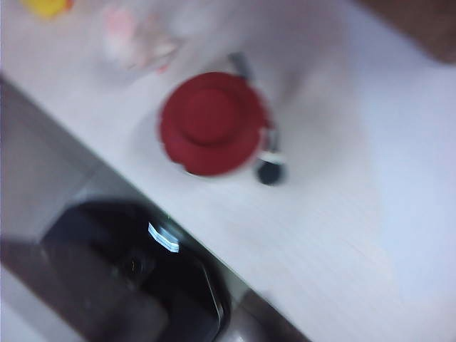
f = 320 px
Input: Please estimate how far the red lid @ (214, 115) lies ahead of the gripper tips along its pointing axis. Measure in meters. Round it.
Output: 0.11 meters
